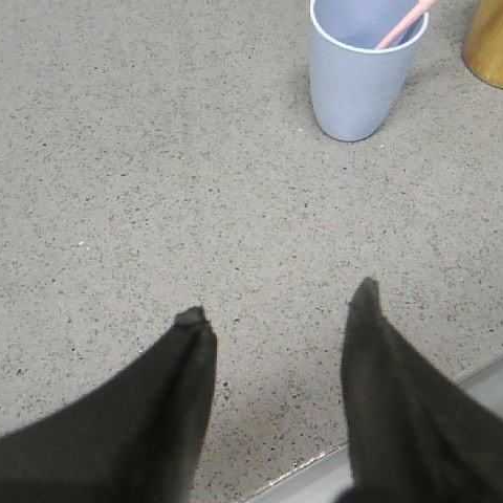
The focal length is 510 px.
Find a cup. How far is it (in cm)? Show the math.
Location: (356, 79)
Edge pixels: (310, 70), (408, 70)
Span in the image = 408 - 310 = 98 px
True span ≈ 6.7 cm
Depth = focal length · true span / span in the image = 510 · 6.7 / 98 = 34.9 cm
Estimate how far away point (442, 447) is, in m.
0.073
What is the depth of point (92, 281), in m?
0.355
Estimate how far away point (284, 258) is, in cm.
36.7
